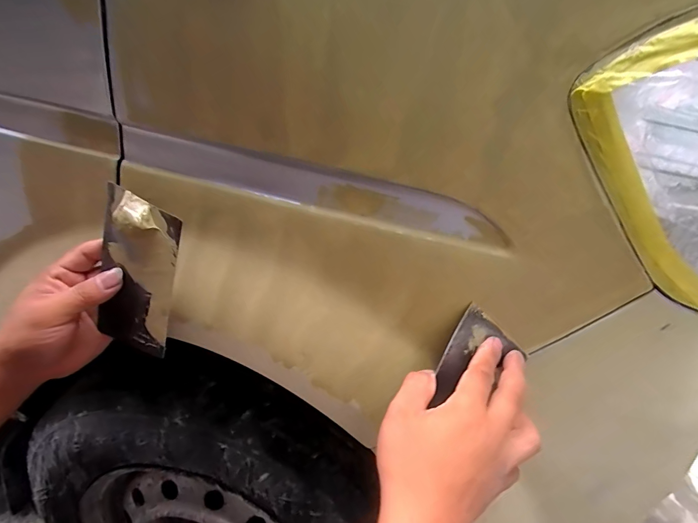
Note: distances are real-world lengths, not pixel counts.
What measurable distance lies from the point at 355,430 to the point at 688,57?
1.204 ft

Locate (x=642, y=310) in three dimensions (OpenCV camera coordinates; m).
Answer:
(0.239, 0.040, 0.281)

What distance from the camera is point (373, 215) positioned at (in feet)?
0.979

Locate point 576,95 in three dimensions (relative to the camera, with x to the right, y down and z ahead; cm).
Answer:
(15.5, -11.3, 23.5)

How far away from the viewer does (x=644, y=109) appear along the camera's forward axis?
0.226 m

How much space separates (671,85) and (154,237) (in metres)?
0.382

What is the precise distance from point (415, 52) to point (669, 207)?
0.697ft

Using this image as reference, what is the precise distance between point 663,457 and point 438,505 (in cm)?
27.5

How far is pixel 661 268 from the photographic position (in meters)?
0.267

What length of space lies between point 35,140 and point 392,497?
0.438 metres

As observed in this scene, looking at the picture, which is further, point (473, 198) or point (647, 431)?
point (647, 431)

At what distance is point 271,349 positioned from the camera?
1.071 feet

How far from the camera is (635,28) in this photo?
22.0 cm

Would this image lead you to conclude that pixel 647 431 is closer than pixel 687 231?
No

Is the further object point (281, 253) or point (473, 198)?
point (281, 253)

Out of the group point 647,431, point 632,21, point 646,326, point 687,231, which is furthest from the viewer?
point 647,431

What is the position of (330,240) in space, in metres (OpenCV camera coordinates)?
(-0.016, -0.018, 0.305)

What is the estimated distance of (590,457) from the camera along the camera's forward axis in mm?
330

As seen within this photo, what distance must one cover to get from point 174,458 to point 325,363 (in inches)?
10.35

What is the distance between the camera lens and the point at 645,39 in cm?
22.0

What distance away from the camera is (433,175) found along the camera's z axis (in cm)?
27.4

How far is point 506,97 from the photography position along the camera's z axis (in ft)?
0.806

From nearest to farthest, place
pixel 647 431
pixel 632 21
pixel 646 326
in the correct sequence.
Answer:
pixel 632 21 → pixel 646 326 → pixel 647 431
